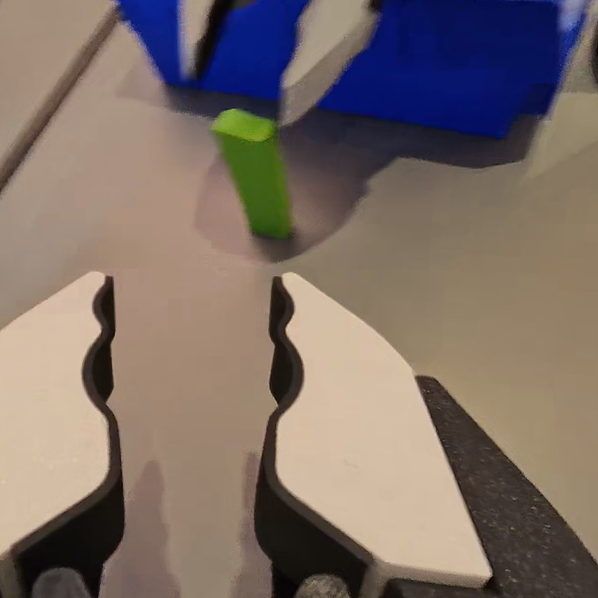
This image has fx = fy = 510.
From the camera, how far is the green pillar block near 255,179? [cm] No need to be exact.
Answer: It's roughly 29 cm from the lens.
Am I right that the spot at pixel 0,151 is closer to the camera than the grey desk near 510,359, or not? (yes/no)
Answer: No
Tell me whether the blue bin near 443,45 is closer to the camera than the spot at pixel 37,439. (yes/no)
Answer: No
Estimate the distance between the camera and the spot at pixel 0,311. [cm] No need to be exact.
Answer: Somewhere near 33 cm.
